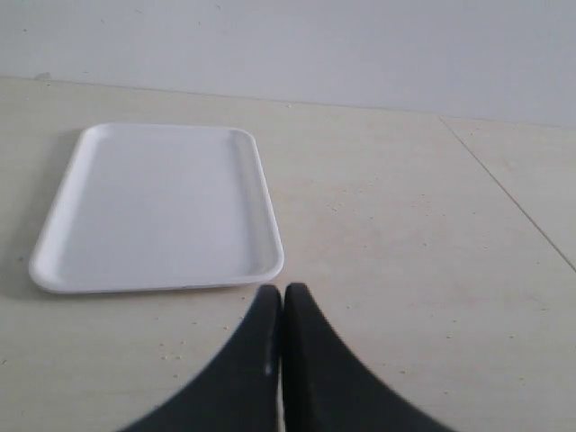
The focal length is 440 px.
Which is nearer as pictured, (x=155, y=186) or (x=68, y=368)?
(x=68, y=368)

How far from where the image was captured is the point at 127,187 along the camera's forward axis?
1.501 feet

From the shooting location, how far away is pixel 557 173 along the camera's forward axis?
2.088 ft

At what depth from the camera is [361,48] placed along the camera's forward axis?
2.170 ft

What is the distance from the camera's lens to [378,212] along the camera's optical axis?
48.6 centimetres

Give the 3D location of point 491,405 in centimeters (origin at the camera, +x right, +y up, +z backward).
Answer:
(14.3, -14.4, -31.2)

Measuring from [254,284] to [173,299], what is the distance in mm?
66

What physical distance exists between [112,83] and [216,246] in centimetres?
37.5

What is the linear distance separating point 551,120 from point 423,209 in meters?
0.439

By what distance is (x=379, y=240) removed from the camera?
1.464ft

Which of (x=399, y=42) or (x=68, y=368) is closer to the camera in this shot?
(x=68, y=368)

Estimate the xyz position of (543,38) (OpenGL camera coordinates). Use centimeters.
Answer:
(39.0, 24.3, -68.0)

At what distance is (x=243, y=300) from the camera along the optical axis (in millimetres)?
358

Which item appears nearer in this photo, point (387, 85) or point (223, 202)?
point (223, 202)

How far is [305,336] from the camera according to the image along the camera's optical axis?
88 millimetres

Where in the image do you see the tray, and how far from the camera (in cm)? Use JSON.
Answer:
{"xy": [158, 207], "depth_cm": 43.9}

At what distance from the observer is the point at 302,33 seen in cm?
63.9

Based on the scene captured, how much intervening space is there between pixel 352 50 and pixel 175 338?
50.2cm
